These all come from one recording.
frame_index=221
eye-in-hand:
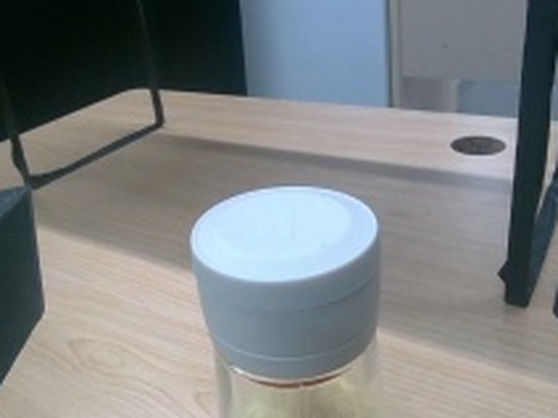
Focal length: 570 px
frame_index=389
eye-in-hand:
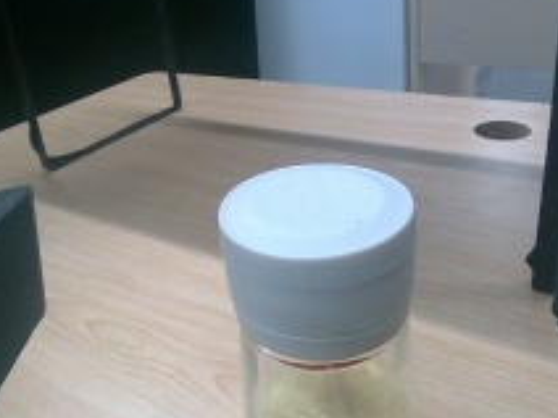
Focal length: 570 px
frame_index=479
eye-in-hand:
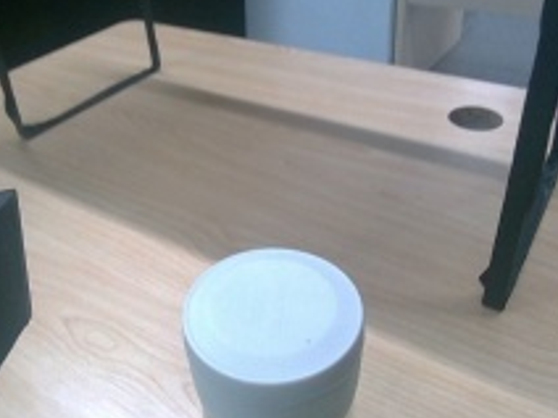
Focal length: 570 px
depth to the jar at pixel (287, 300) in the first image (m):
0.190
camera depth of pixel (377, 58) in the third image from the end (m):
1.892
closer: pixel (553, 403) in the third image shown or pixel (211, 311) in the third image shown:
pixel (211, 311) in the third image shown
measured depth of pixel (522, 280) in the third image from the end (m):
0.399
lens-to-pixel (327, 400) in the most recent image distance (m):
0.213
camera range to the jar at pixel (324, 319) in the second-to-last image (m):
0.189
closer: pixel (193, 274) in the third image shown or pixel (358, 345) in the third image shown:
pixel (358, 345) in the third image shown
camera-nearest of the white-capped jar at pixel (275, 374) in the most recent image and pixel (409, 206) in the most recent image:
white-capped jar at pixel (275, 374) in the most recent image
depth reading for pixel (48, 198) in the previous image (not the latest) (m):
0.600
